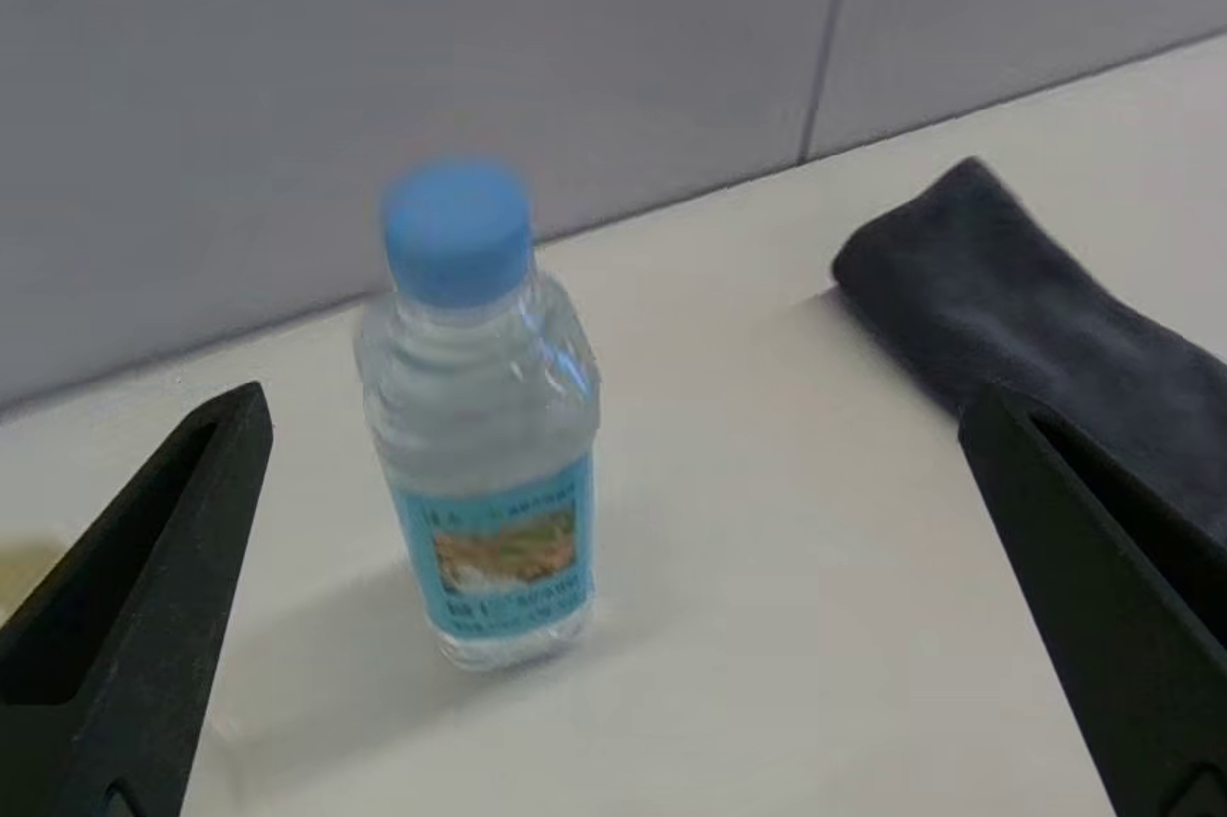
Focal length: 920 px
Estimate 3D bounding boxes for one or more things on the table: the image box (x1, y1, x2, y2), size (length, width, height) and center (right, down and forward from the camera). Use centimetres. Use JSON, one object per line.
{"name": "clear plastic water bottle", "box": [356, 161, 599, 670], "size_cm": [5.5, 4.0, 17.7], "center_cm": [-3.4, 2.1, 25.9]}

